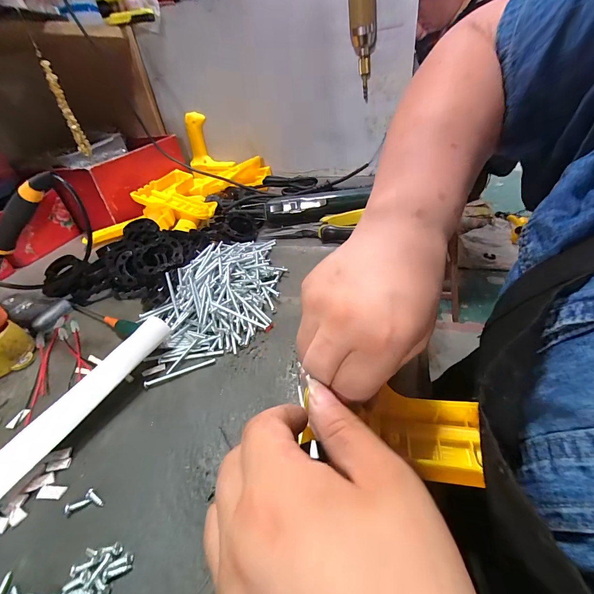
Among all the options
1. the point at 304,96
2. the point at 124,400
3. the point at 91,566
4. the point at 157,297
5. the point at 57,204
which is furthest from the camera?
the point at 304,96

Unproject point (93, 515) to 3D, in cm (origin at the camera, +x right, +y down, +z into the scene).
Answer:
(-12.6, 13.5, 19.3)

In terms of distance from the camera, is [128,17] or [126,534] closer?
[126,534]

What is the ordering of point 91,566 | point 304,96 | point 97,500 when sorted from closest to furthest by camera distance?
point 91,566
point 97,500
point 304,96

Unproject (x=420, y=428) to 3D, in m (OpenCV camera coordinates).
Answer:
(0.081, 0.086, 0.204)

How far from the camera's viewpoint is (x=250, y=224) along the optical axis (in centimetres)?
50.1

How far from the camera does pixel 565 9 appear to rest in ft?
0.625

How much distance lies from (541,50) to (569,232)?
0.130m

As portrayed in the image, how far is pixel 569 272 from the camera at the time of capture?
0.524ft

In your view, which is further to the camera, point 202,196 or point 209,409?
point 202,196

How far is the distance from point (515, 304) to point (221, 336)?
0.762ft

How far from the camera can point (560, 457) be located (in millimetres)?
133

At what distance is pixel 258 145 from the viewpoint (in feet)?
2.922

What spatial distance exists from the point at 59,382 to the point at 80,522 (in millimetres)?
138

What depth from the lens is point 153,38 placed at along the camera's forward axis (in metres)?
0.621

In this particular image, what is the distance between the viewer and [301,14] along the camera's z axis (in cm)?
64.0

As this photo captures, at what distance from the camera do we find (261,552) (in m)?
0.100

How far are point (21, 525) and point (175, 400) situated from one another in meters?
0.111

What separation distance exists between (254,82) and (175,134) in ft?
0.709

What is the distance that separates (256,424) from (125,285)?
320 mm

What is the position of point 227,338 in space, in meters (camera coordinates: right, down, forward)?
(-0.065, 0.039, 0.293)

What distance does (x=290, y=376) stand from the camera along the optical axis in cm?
25.0

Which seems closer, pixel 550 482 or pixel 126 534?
pixel 550 482
